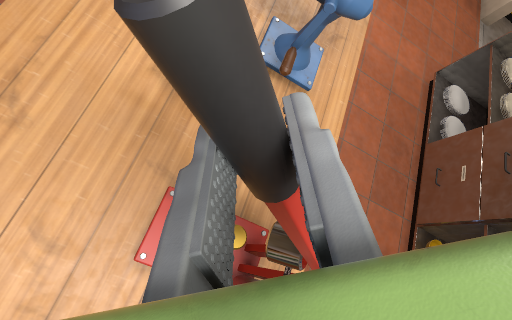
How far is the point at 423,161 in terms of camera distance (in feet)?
6.883

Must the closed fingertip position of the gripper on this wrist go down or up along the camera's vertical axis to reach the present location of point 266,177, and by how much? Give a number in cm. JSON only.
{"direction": "down", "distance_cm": 3.0}

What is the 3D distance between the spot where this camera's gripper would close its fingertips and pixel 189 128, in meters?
0.484

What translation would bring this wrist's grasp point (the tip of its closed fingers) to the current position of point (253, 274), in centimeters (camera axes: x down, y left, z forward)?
(21.2, 0.5, 35.0)

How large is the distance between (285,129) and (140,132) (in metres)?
0.516

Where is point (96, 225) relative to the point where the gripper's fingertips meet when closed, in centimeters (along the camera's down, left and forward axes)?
(13.3, 26.7, 35.6)

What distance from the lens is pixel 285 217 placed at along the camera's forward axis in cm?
16.4

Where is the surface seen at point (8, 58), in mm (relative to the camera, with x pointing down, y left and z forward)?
(-173, 421, 509)

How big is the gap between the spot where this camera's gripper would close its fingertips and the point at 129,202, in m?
0.456

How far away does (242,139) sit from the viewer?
0.296 ft

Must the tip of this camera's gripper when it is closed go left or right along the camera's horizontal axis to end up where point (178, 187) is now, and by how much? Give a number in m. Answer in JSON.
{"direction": "left", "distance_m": 0.026}

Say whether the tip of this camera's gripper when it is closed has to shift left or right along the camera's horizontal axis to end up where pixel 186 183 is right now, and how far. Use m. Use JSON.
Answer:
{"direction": "left", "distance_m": 0.023}

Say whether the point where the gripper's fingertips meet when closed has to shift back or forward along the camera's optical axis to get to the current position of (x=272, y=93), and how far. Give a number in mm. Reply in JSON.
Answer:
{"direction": "back", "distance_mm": 56}

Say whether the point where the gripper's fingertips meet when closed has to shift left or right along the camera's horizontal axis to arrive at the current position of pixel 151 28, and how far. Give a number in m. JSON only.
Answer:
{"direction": "left", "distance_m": 0.021}

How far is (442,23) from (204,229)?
11.444 ft

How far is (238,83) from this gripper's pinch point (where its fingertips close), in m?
0.072

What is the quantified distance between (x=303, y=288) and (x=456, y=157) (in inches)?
86.14

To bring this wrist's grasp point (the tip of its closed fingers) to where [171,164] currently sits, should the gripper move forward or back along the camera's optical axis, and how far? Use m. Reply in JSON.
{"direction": "forward", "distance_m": 0.431}

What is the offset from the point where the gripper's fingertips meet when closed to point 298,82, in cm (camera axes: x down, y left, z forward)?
(-16.7, -10.4, 59.1)

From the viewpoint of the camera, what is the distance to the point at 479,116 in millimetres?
2487
